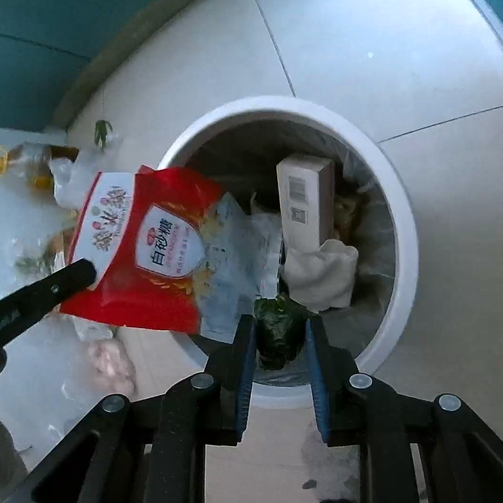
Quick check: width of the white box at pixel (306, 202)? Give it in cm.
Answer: 4.4 centimeters
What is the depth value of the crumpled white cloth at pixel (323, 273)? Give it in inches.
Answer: 10.3 inches
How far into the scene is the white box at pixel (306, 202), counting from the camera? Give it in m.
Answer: 0.233 meters
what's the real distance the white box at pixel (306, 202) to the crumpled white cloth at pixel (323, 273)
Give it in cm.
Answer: 6.8 centimeters
